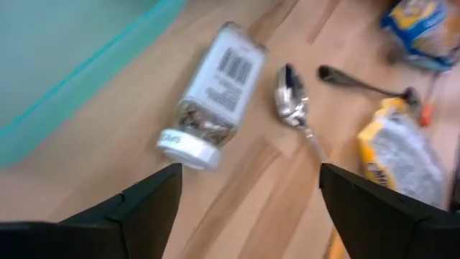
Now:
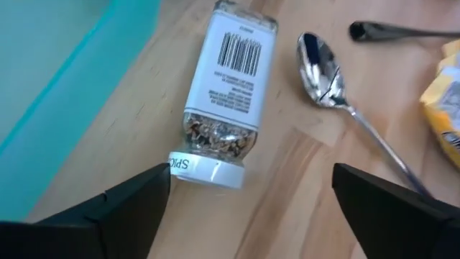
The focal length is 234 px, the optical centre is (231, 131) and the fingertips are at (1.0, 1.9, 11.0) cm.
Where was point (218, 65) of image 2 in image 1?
[218, 70]
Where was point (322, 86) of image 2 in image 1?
[291, 106]
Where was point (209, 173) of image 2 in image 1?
[196, 150]
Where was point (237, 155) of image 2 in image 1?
[219, 142]
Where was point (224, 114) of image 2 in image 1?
[217, 108]
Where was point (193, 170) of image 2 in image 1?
[184, 145]
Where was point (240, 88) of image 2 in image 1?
[232, 92]
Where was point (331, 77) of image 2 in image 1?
[298, 101]
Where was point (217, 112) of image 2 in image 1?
[212, 105]
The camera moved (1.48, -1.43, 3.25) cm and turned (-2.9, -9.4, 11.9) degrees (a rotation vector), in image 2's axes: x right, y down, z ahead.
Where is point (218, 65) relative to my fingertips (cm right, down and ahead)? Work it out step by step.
Match in image 1: (218, 70)
Lens distortion: small
Corrected for the turn = (218, 70) rotated by (2.9, 9.4, -11.9) degrees = (243, 57)
Parallax in x = 243 - 218 = 25 px
Pixels from centre = 243 - 231 = 12 px
Depth = (focal length * move right - pixels from centre * move ahead) / parallax = (234 * 1.48 - 12 * 3.25) / 25 = (346.32 - 39) / 25 = 307.32 / 25 = 12.3 cm
Right of the camera = (x - centre x) * depth / focal length = (218 - 231) * 12.3 / 234 = -0.7 cm
Down from the camera = (y - centre y) * depth / focal length = (65 - 131) * 12.3 / 234 = -3.5 cm
Offset = (right, down, depth) - fingertips = (-0.7, -3.5, 12.3) - (1.0, 1.9, 11.0) = (-1.7, -5.4, 1.3) cm
Would closing now pinch that exact spot? no
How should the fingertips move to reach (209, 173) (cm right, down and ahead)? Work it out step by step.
Match in image 1: (196, 150)
Lens distortion: small
Corrected for the turn = (196, 150) rotated by (2.9, 9.4, -11.9) degrees = (238, 141)
Parallax in y = 141 - 173 = -32 px
Pixels from centre = 141 - 131 = 10 px
Depth = (focal length * move down - pixels from centre * move ahead) / parallax = (234 * (-1.43) - 10 * 3.25) / (-32) = (-334.62 - 32.5) / (-32) = -367.12 / (-32) = 11.5 cm
Right of the camera = (x - centre x) * depth / focal length = (209 - 231) * 11.5 / 234 = -1.1 cm
Down from the camera = (y - centre y) * depth / focal length = (173 - 131) * 11.5 / 234 = 2.1 cm
Offset = (right, down, depth) - fingertips = (-1.1, 2.1, 11.5) - (1.0, 1.9, 11.0) = (-2.1, 0.2, 0.5) cm
Would closing now pinch that exact spot? maybe
